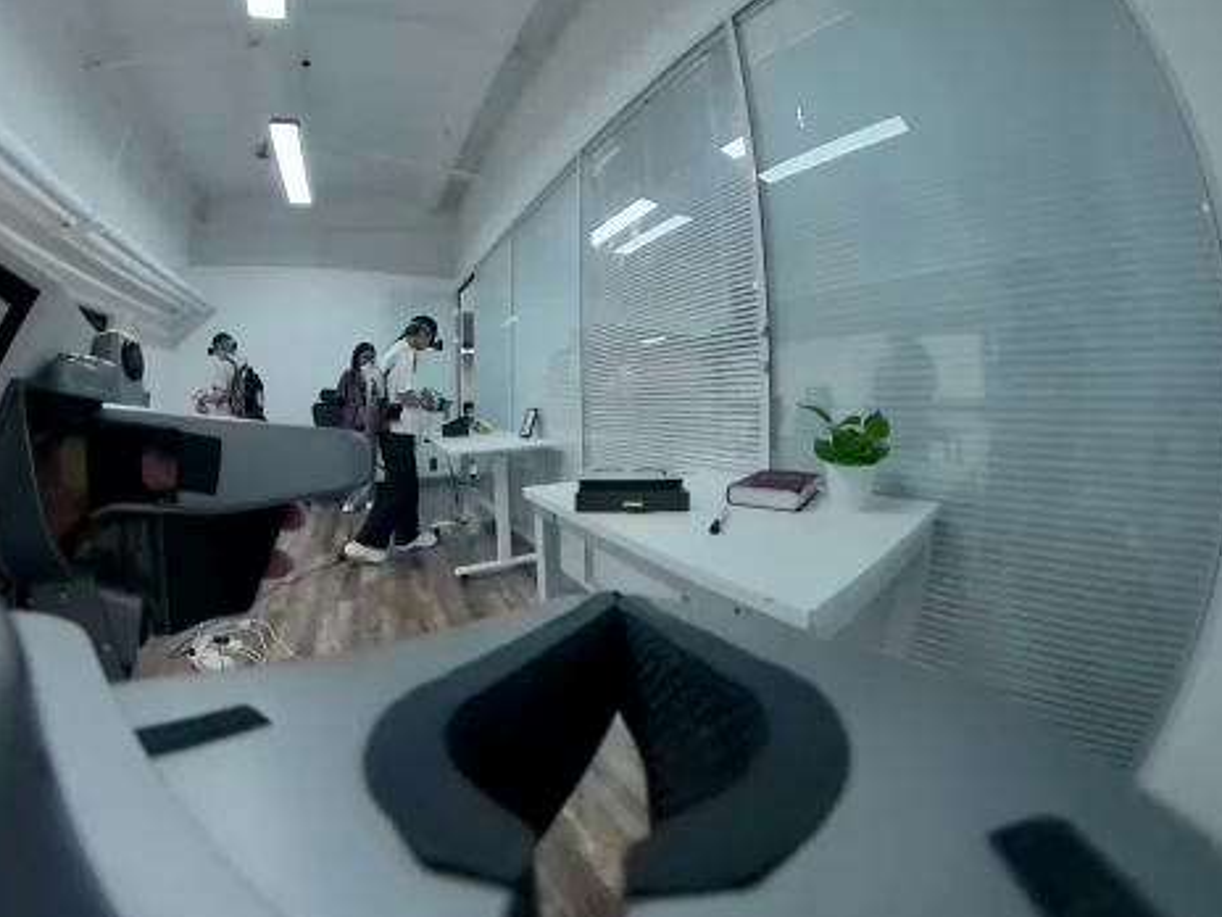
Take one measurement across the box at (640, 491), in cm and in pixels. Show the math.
Real size ≈ 22.7 cm
Endpoints: (578, 491), (686, 491)
Size in pixels = 686 − 578 = 108 px
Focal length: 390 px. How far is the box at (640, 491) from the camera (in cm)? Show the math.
Depth = focal length × real size / size in pixels = 390 × 22.7 / 108 = 82.0 cm
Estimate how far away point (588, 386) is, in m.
2.004
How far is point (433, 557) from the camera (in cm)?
236.7
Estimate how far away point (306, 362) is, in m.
3.550
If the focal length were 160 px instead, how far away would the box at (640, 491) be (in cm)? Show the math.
Depth = focal length × real size / size in pixels = 160 × 22.7 / 108 = 33.6 cm
